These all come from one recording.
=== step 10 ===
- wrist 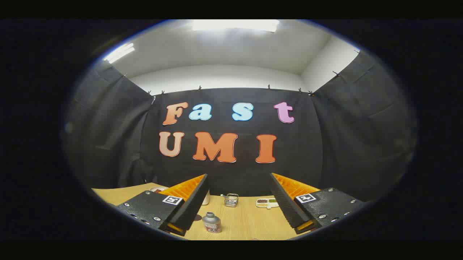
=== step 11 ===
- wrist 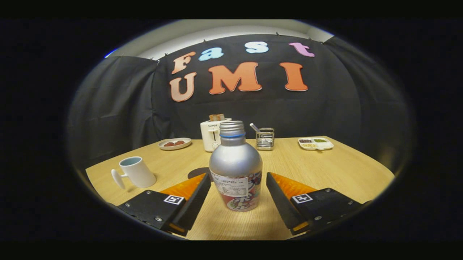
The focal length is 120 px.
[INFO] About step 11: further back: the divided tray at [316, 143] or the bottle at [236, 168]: divided tray
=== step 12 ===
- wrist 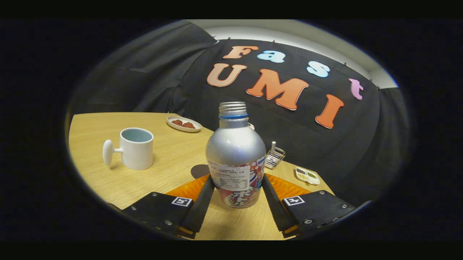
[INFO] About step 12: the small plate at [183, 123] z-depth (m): 0.63
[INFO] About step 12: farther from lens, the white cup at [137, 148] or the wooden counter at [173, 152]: wooden counter
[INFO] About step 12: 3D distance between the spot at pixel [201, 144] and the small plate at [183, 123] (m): 0.20
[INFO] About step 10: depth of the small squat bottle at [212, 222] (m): 0.38
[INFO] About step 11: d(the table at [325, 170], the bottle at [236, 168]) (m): 0.32
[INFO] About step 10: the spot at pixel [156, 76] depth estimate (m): 1.56
